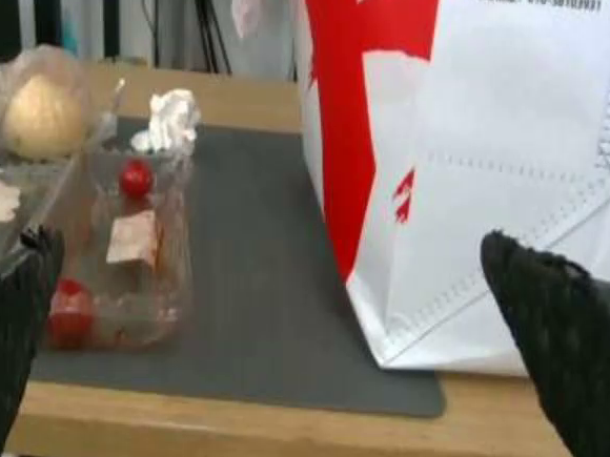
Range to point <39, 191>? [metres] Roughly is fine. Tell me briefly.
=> Point <39, 191> is at a depth of 0.39 m.
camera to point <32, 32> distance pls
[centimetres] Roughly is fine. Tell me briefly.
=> The camera sees point <32, 32> at a depth of 96 cm.
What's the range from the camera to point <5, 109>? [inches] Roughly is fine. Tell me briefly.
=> The camera is separated from point <5, 109> by 18 in.
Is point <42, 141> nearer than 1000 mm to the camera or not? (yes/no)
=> yes
